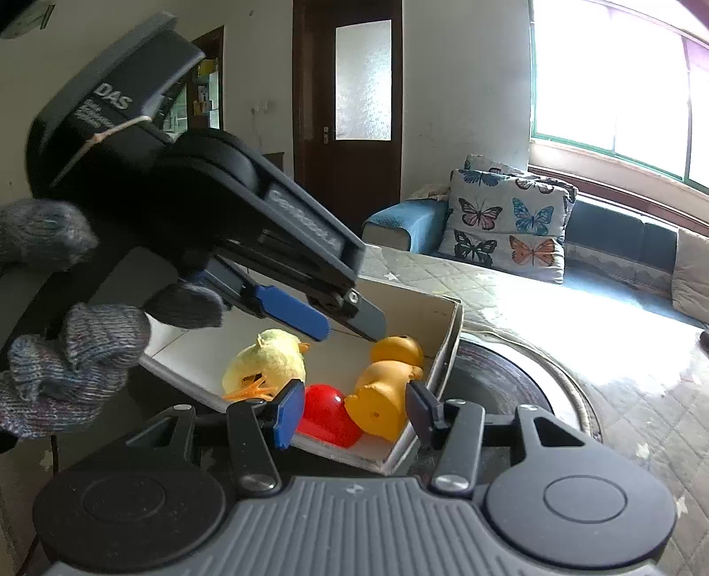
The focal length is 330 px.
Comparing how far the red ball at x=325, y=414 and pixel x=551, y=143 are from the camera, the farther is pixel x=551, y=143.
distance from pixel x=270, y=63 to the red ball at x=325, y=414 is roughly 2.64 m
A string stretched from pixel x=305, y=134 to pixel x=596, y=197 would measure 2.03 m.
